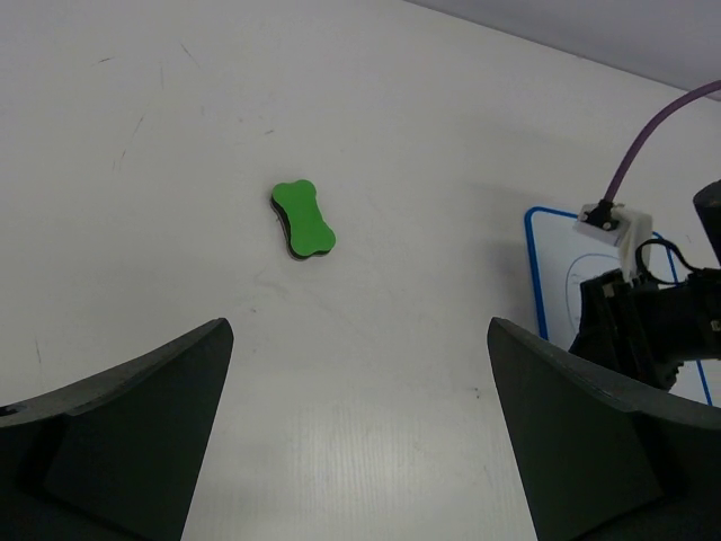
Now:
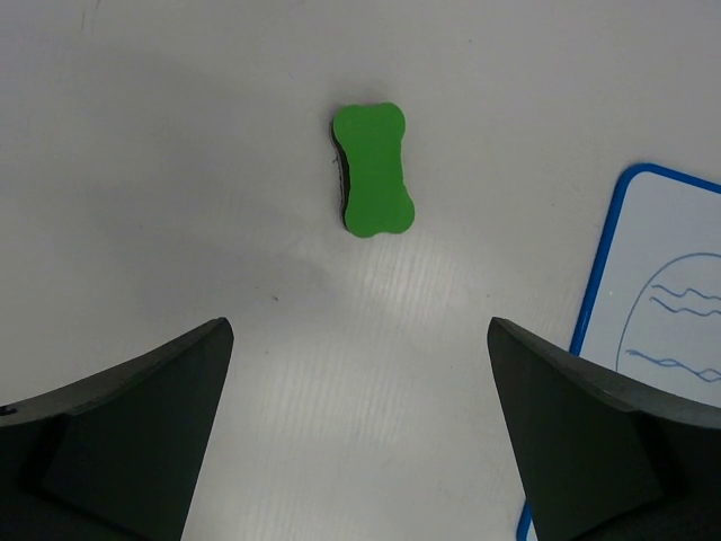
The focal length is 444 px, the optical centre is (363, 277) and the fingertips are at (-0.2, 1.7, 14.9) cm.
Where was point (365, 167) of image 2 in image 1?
[297, 213]
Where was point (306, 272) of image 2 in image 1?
[273, 290]
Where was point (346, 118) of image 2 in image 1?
[279, 189]
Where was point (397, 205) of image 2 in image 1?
[322, 233]
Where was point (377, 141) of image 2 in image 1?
[301, 198]
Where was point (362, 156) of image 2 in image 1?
[293, 207]
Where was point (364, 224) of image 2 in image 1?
[304, 247]
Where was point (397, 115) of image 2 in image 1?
[309, 185]
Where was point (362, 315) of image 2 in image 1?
[318, 314]
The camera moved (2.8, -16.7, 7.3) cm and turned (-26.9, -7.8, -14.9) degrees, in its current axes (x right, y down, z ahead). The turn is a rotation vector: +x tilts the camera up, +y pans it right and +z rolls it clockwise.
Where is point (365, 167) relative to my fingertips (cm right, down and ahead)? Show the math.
Same point in image 1: (297, 213)
Lens distortion: small
Corrected for the turn = (297, 213) rotated by (26.9, 7.8, 14.9) degrees = (405, -42)
Shift in y = -42 − 167 = -209 px
Pixels from centre = -42 − 277 = -319 px
Depth = (focal length × move down − pixels from centre × move ahead) / shift = (444 × (-16.7) − (-319) × 7.3) / (-209) = (-7414.8 − (-2328.7)) / (-209) = -5086.1 / (-209) = 24.3 cm
Right of the camera = (x − centre x) × depth / focal length = (365 − 363) × 24.3 / 444 = 0.1 cm
Down from the camera = (y − centre y) × depth / focal length = (167 − 277) × 24.3 / 444 = -6.0 cm
Offset = (right, down, depth) − fingertips = (0.1, -6.0, 24.3) − (-0.2, 1.7, 14.9) = (0.3, -7.7, 9.4) cm
Between the fingers? no
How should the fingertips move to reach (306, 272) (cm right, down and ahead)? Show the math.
Same point in image 1: (273, 290)
Lens distortion: small
Corrected for the turn = (273, 290) rotated by (26.9, 7.8, 14.9) degrees = (357, 53)
Shift in y = 53 − 272 = -219 px
Pixels from centre = 53 − 277 = -224 px
Depth = (focal length × move down − pixels from centre × move ahead) / shift = (444 × (-16.7) − (-224) × 7.3) / (-219) = (-7414.8 − (-1635.2)) / (-219) = -5779.6 / (-219) = 26.4 cm
Right of the camera = (x − centre x) × depth / focal length = (306 − 363) × 26.4 / 444 = -3.4 cm
Down from the camera = (y − centre y) × depth / focal length = (272 − 277) × 26.4 / 444 = -0.3 cm
Offset = (right, down, depth) − fingertips = (-3.4, -0.3, 26.4) − (-0.2, 1.7, 14.9) = (-3.2, -2.0, 11.5) cm
Between the fingers? no
